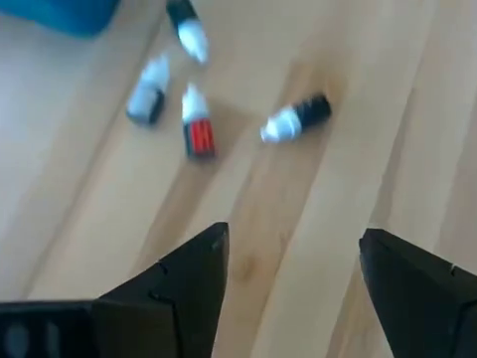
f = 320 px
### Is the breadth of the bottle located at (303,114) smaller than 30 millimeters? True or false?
True.

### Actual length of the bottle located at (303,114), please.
5.3 centimeters.

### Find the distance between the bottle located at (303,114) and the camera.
21.6 centimeters.

